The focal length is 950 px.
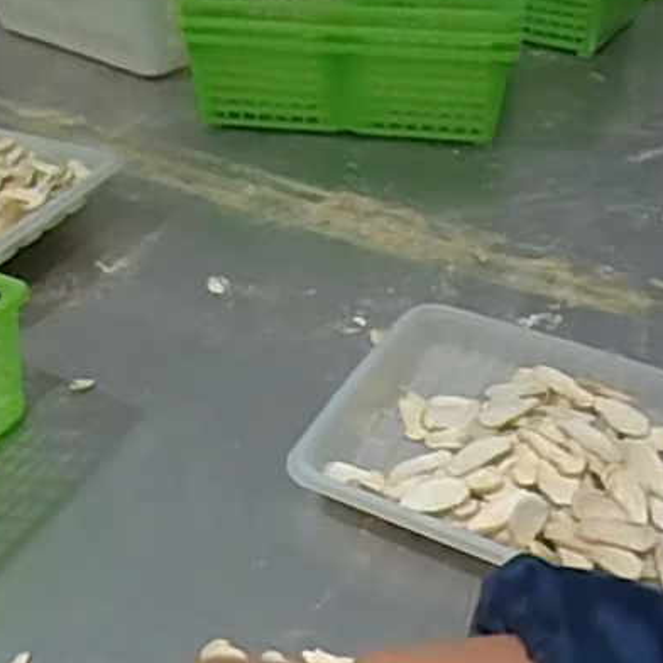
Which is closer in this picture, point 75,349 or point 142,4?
point 75,349

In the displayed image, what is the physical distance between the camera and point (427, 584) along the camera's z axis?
0.537 metres

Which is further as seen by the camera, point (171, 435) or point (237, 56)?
point (237, 56)

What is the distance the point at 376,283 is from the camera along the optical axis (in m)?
0.791

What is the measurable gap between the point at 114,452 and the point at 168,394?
0.200 feet

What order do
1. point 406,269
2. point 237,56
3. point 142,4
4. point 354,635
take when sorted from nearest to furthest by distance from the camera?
1. point 354,635
2. point 406,269
3. point 237,56
4. point 142,4

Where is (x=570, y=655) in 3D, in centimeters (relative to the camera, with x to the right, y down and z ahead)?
(8.4, 11.4, 33.0)

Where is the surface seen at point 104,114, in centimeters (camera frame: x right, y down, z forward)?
(-27.0, -25.8, 113.1)

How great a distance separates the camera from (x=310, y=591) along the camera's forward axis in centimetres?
53.6

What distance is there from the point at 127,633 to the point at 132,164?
0.590 metres

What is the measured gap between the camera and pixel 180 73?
44.53 inches

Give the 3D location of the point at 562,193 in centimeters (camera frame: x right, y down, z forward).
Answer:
(22.4, -13.3, 91.3)

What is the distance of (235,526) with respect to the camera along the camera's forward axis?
0.577 metres

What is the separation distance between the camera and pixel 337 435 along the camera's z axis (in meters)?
0.623

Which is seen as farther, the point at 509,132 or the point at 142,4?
the point at 142,4

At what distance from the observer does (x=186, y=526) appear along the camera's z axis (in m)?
0.574

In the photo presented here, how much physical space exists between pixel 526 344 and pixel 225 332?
0.231 meters

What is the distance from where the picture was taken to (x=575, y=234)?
0.855 m

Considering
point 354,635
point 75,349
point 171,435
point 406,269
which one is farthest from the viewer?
point 406,269

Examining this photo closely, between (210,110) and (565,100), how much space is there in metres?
0.416

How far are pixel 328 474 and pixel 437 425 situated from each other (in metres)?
0.084

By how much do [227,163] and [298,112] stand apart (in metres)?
0.104

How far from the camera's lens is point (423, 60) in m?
0.969
